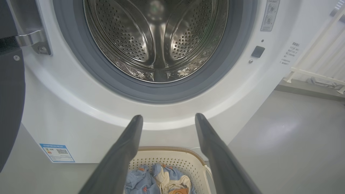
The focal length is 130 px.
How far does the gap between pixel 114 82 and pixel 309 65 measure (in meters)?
1.726

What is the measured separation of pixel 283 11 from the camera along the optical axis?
0.218m

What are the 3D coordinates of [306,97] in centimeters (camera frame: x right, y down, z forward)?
(132.9, 2.8, 125.4)

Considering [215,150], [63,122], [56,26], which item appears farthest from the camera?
[63,122]

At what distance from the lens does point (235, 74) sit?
0.969 feet

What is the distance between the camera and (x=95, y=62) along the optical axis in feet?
0.751

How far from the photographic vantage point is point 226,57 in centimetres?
26.6

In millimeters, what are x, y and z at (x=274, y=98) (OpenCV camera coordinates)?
(881, 37, 1124)

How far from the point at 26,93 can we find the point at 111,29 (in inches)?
11.91

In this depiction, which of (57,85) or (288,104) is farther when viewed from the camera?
(288,104)

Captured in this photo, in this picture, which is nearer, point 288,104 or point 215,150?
point 215,150

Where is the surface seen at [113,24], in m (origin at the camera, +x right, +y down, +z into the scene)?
(-0.191, -0.229, 0.430)

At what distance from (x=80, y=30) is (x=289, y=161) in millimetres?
944

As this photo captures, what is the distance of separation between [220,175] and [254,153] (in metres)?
0.714

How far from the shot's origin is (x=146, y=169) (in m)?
0.402

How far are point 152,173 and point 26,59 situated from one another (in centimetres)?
40.8

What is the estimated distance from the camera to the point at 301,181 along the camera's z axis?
552 millimetres

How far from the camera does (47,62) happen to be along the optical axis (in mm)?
217

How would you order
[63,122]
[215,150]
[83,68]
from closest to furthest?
[215,150] < [83,68] < [63,122]

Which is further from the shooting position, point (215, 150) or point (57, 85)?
point (57, 85)

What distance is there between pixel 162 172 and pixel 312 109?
4.653 feet

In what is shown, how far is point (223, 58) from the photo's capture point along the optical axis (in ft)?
0.893

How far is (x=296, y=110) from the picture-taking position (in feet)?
3.384
